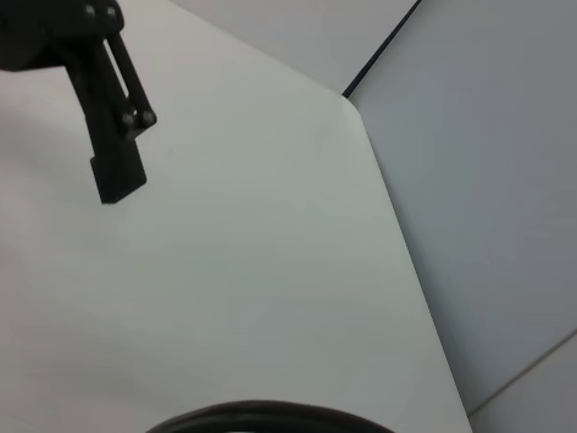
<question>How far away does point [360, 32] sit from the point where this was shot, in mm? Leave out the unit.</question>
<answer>756</answer>
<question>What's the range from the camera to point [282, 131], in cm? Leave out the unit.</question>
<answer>66.0</answer>
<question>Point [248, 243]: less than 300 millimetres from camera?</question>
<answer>No.</answer>
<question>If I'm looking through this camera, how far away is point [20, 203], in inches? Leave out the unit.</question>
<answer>16.0</answer>
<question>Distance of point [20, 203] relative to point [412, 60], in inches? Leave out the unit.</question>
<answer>17.6</answer>
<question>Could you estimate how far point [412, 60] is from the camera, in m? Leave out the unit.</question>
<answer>0.734</answer>
